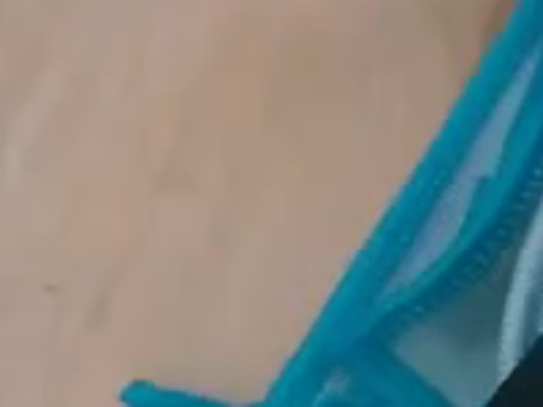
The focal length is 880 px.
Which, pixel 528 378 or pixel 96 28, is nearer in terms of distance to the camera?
pixel 528 378

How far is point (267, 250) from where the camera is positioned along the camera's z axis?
162mm

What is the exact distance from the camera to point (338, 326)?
0.154 meters

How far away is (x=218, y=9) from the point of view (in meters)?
0.179

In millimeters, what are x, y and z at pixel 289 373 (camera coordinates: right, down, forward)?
(3, 29, 153)

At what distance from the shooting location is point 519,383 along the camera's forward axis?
85 millimetres

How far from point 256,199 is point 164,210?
1.6 centimetres

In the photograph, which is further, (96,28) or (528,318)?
(96,28)

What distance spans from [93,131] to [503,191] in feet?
0.249

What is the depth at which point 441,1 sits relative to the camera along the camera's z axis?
17.6cm

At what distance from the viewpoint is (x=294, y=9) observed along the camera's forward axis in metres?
0.178

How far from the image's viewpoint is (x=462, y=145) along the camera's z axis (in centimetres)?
16.2

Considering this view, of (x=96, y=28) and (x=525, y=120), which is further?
(x=96, y=28)

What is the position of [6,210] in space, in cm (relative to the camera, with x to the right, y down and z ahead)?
(-4.4, 0.1, 17.0)

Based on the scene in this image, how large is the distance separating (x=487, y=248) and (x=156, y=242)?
0.059 meters

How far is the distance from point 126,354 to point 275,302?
0.085ft

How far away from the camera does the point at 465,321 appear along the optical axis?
0.142 m

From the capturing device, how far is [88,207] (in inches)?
6.62

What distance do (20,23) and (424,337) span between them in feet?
0.317

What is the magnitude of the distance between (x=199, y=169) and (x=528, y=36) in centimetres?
6.7

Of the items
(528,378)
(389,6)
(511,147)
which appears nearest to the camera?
(528,378)

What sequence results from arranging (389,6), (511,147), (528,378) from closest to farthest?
(528,378) < (511,147) < (389,6)

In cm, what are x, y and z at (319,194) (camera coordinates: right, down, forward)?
(0.9, -0.2, 16.5)
